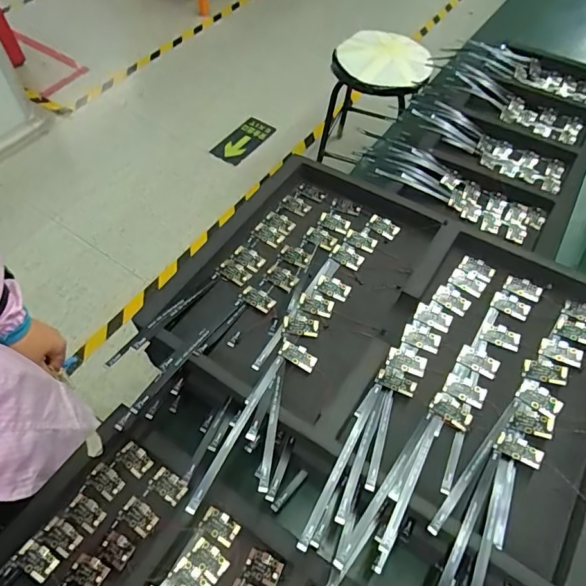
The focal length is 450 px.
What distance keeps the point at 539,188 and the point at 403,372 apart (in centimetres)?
38.7

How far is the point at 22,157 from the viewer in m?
1.721

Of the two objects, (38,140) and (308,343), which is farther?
(38,140)

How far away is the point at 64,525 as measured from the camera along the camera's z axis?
43.2cm

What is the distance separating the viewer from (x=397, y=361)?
0.444 meters

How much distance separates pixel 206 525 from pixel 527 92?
0.825 meters

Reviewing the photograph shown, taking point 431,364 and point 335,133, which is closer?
point 431,364

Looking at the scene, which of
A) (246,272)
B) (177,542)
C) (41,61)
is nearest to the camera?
(177,542)

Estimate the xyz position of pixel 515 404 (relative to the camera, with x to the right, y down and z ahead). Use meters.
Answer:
(0.207, 0.104, 0.418)

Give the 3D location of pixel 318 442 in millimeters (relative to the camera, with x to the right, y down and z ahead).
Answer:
(21, 125, 376)

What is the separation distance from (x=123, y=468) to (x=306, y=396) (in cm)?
20.9

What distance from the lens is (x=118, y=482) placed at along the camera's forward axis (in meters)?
0.453

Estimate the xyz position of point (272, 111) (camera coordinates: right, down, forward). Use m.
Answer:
(-0.090, -0.779, 1.925)

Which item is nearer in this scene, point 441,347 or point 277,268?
point 441,347

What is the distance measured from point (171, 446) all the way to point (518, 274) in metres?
0.415

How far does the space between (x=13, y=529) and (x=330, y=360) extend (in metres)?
0.338

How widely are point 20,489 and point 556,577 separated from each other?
0.449 m

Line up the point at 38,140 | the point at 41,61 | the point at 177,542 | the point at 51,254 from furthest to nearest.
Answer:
the point at 41,61 > the point at 38,140 > the point at 51,254 > the point at 177,542

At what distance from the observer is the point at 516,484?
37.9 cm

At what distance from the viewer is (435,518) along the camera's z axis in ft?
1.119

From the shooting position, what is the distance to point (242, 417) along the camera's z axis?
38.8 cm

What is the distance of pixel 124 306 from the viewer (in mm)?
1446

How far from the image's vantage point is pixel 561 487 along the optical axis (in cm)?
36.2
